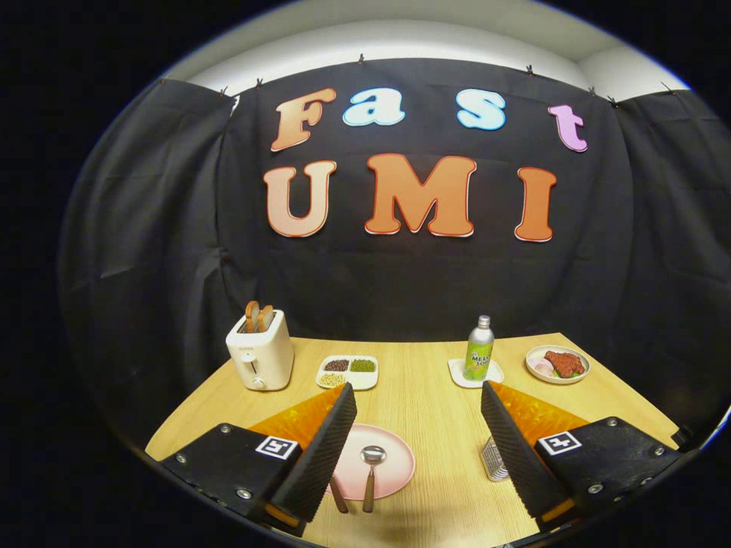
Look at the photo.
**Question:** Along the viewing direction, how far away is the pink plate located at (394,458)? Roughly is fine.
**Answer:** 30 centimeters

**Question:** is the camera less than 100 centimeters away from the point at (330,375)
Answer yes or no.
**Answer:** yes

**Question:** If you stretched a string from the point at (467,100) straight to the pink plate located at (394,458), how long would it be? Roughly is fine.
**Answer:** 121 centimeters

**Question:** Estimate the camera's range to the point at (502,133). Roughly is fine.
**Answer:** 66 centimeters

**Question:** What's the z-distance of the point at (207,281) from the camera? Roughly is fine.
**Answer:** 92 centimeters

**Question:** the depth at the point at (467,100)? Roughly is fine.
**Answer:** 66 centimeters

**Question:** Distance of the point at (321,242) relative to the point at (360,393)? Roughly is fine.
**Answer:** 59 centimeters

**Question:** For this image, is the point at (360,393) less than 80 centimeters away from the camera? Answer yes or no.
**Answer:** yes

